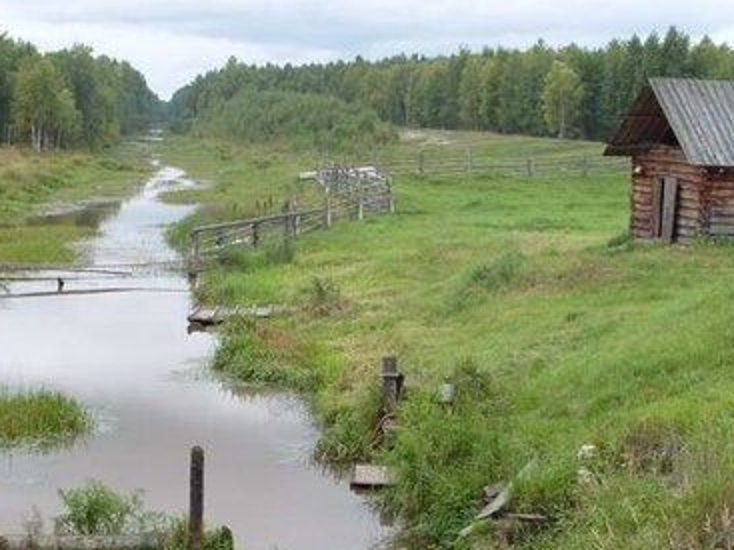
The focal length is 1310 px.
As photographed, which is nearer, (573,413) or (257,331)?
(573,413)

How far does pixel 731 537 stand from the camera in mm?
11462

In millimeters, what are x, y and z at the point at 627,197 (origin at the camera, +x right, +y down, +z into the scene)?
(10454, -3076, 55656)

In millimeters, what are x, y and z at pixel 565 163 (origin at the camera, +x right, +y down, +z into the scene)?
(10067, -5666, 70317)

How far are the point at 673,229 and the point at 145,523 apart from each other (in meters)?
19.8

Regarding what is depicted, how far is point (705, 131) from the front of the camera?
101 ft

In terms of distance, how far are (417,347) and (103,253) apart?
86.6ft

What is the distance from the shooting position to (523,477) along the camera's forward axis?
1483 cm

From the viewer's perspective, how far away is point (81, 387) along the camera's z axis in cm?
2493

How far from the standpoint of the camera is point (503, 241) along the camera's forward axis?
3782cm

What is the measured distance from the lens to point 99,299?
125 ft

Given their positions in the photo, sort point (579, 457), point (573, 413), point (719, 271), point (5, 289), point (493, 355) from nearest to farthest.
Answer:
1. point (579, 457)
2. point (573, 413)
3. point (493, 355)
4. point (719, 271)
5. point (5, 289)

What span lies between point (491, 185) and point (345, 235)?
64.7 ft

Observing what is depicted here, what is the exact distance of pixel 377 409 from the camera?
20.5 m

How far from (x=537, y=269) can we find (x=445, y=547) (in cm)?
1527

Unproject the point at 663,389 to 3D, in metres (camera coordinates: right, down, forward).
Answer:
(3.82, 1.51, 17.59)

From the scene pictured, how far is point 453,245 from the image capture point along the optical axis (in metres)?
37.4

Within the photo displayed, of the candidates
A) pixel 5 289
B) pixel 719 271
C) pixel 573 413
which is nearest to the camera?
pixel 573 413

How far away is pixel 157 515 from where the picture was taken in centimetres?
1494

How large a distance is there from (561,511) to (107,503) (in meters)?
5.06

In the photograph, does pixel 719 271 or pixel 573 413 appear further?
pixel 719 271

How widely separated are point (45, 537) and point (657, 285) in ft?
52.6

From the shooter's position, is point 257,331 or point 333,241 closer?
point 257,331
